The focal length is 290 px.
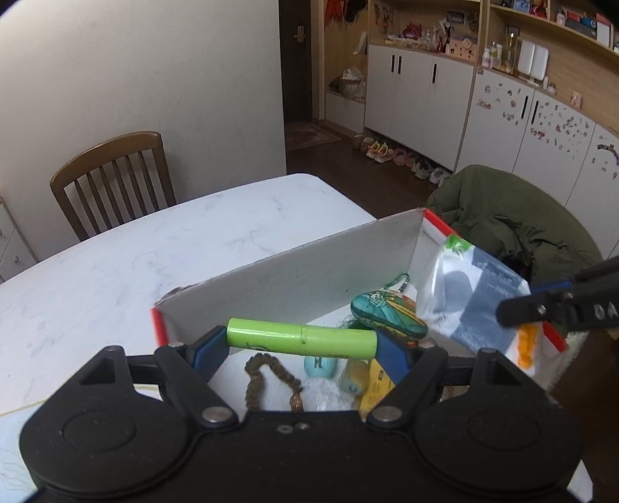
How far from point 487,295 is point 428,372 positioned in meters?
0.12

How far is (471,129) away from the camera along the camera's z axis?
147.2 cm

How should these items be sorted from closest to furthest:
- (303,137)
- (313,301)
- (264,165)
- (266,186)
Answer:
(313,301) < (266,186) < (264,165) < (303,137)

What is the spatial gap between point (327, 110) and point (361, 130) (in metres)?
0.56

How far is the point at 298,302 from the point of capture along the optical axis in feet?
0.93

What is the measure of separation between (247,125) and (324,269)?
1058 mm

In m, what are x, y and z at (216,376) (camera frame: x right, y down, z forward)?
(-0.088, 0.113, 0.266)

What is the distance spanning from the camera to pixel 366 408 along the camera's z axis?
21.6 centimetres

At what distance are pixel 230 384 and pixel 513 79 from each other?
1882 mm

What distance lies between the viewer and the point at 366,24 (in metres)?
1.89

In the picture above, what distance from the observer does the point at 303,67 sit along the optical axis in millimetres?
2445

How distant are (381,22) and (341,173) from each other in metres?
1.43

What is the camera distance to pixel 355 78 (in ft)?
7.22

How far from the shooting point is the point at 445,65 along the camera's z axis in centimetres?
137.8

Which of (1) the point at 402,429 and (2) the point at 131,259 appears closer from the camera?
(1) the point at 402,429

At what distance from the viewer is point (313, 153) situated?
2.34 meters

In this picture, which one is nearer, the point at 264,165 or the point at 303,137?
the point at 264,165

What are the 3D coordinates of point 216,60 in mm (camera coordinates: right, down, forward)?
(-331, -768, 857)

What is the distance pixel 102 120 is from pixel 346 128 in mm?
2305

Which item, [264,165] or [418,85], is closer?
[264,165]

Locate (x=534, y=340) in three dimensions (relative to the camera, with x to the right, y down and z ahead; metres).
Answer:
(0.156, 0.052, 0.144)

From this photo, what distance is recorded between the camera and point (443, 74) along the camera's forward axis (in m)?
1.44

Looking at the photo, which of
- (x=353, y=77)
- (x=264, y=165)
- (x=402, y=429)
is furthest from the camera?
(x=353, y=77)
